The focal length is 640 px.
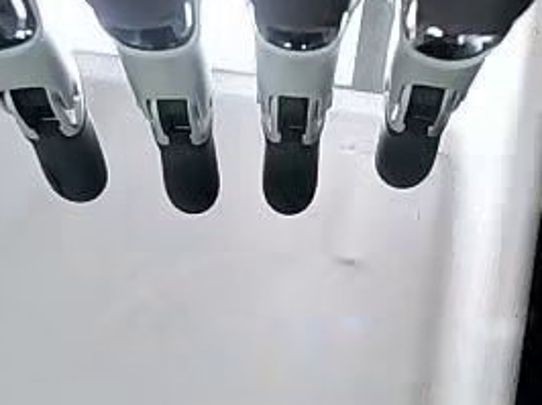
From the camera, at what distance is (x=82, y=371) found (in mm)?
725

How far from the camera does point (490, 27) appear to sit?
0.088 m

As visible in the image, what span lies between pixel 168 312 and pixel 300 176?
602 mm

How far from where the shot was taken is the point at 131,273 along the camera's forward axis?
73.4cm

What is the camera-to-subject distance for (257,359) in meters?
0.727

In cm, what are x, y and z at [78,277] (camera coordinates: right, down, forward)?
(-21.8, 8.7, 73.3)

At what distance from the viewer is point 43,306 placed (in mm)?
730

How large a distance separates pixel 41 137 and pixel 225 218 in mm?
596

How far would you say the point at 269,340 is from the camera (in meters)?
0.728

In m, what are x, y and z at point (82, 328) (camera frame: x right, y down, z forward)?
(-0.213, 0.145, 0.729)

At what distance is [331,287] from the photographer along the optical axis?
73.3cm

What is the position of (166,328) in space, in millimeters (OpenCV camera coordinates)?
(-120, 145, 729)

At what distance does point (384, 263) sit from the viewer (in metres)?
0.734

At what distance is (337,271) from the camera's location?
73.4cm
